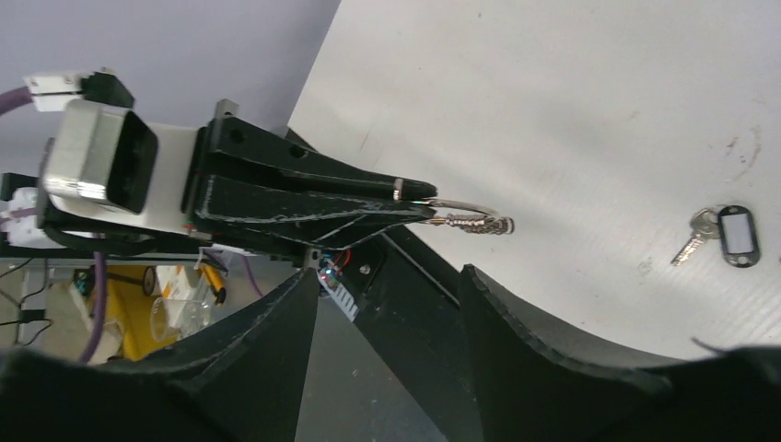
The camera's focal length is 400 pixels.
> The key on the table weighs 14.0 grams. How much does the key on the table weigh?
The key on the table weighs 14.0 grams.
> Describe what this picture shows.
A black robot gripper holds a shiny metal loop over a scuffed white table, where a key with a tag lies to the right, while cables and a yellow object are visible at the lower left.
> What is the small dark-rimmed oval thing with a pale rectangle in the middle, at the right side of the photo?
It is a key tag with a blank label.
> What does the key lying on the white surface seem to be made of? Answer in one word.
Metal
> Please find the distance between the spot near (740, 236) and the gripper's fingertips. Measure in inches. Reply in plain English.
From the end effector fingertips to the spot near (740, 236) it is 12.3 inches.
